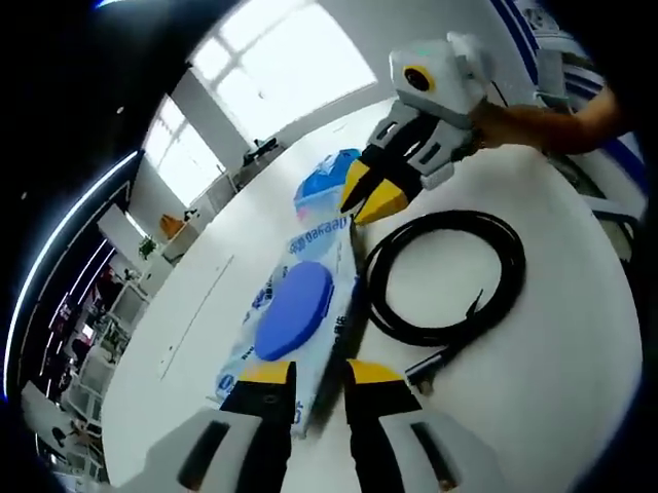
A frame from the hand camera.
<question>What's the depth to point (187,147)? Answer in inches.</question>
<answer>~110.0in</answer>
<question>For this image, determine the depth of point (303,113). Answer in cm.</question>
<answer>~201.1cm</answer>
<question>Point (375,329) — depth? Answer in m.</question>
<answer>~0.156m</answer>
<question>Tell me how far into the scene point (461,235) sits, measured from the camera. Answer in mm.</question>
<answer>~166mm</answer>
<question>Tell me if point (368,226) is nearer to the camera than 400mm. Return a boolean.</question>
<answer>true</answer>
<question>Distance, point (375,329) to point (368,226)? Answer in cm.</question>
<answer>~13.3cm</answer>
